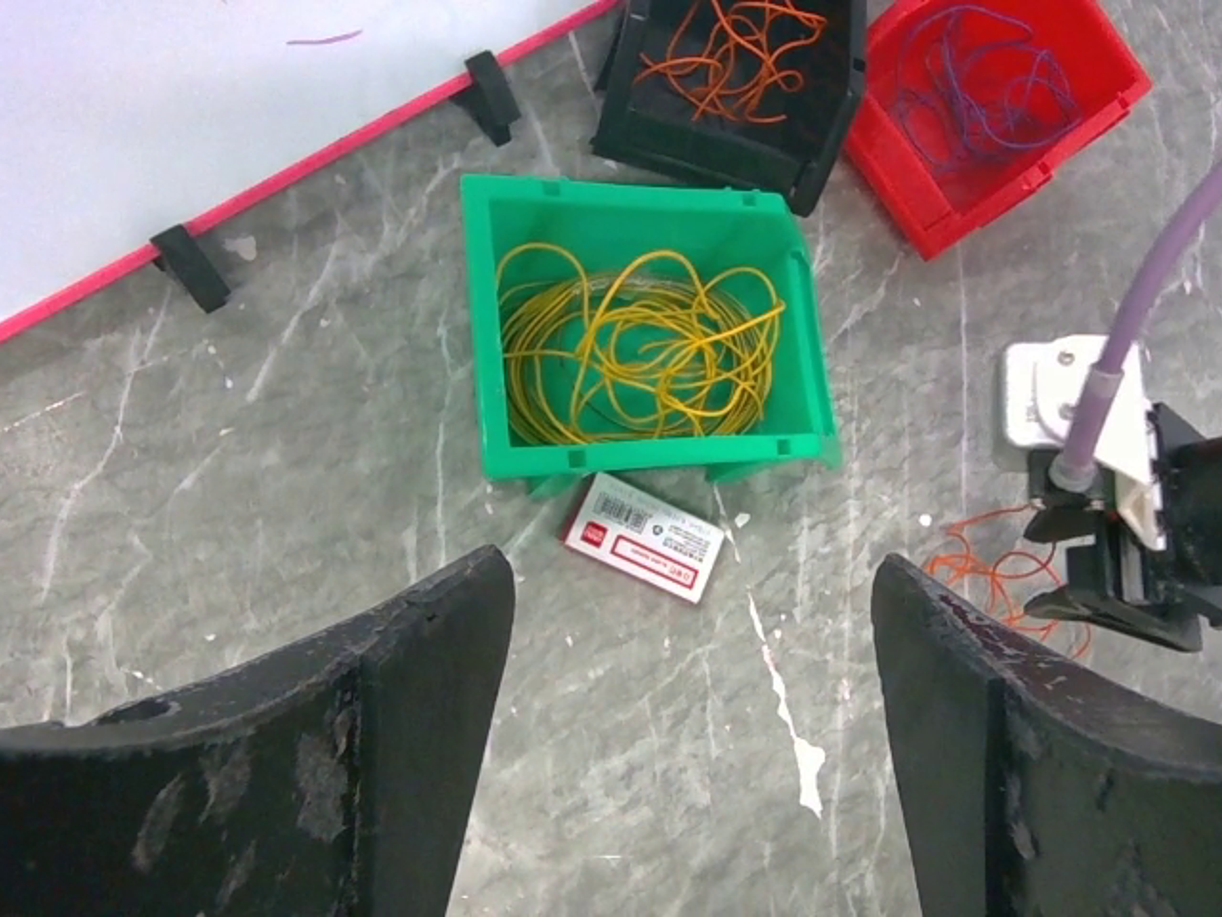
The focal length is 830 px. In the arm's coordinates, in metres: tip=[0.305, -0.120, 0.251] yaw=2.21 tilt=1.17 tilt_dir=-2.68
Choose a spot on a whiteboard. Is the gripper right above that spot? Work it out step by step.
Whiteboard: pixel (115, 109)
Spot straight below the gripper: (501, 622)
Gap right in the picture ≈ -0.160 m
Gap up in the picture ≈ 0.176 m
Picture right, in the arm's axes = (cos(yaw), sin(yaw)) = (cos(2.21), sin(2.21)) = (-0.597, 0.803)
Picture up, in the arm's axes = (-sin(yaw), cos(yaw)) = (-0.803, -0.597)
Move = gap right × picture right + gap up × picture up = -0.160 × (-0.597, 0.803) + 0.176 × (-0.803, -0.597) = (-0.046, -0.234) m
Target = tip + move = (0.305, -0.120) + (-0.046, -0.234) = (0.259, -0.354) m
Distance to move = √((-0.046)² + (-0.234)²) = 0.238 m
Lined up (within 0.02 m)? 0.238 ≥ 0.02, so no
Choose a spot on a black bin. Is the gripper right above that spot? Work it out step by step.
Black bin: pixel (774, 148)
Spot straight below the gripper: (501, 622)
Gap right in the picture ≈ 0.111 m
Gap up in the picture ≈ 0.239 m
Picture right, in the arm's axes = (cos(yaw), sin(yaw)) = (cos(2.21), sin(2.21)) = (-0.597, 0.803)
Picture up, in the arm's axes = (-sin(yaw), cos(yaw)) = (-0.803, -0.597)
Move = gap right × picture right + gap up × picture up = 0.111 × (-0.597, 0.803) + 0.239 × (-0.803, -0.597) = (-0.258, -0.054) m
Target = tip + move = (0.305, -0.120) + (-0.258, -0.054) = (0.047, -0.174) m
Distance to move = √((-0.258)² + (-0.054)²) = 0.264 m
Lined up (within 0.02 m)? 0.264 ≥ 0.02, so no
